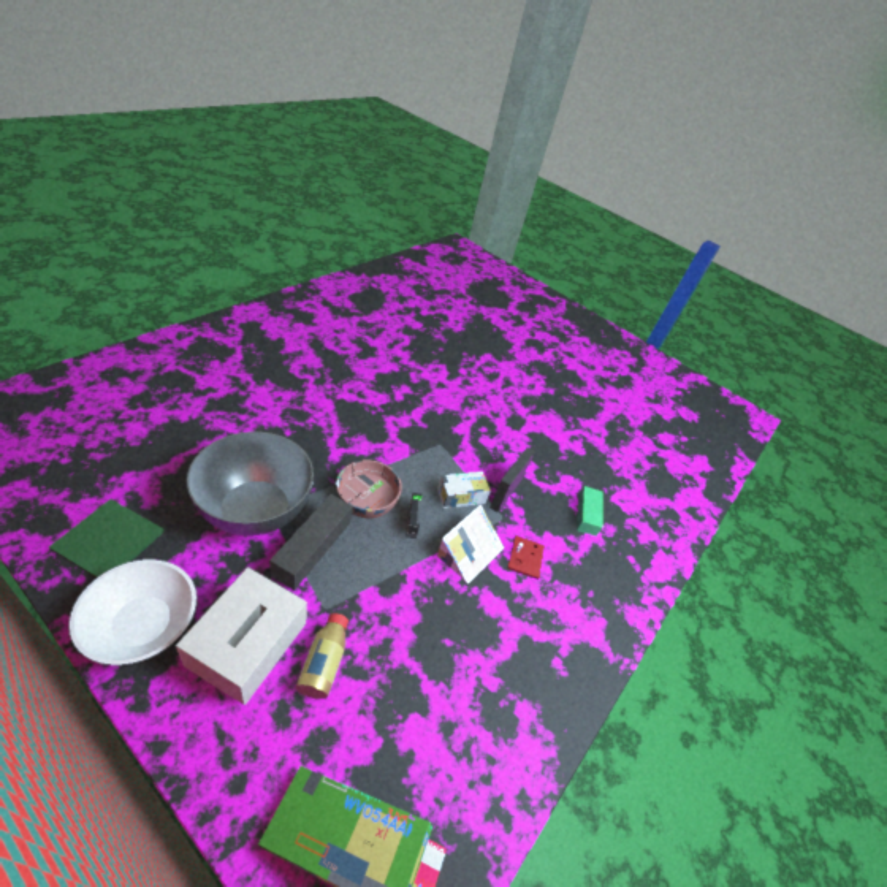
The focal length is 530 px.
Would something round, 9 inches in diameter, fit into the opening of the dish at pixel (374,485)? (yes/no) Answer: No
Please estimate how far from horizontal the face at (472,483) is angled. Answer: 2°
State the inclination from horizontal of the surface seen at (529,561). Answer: 1°
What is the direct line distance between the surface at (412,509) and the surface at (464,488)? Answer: 4 inches
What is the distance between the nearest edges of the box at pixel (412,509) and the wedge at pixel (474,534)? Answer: 2 inches
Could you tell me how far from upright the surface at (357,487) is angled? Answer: 89°
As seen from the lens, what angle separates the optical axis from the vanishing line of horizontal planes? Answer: 45°
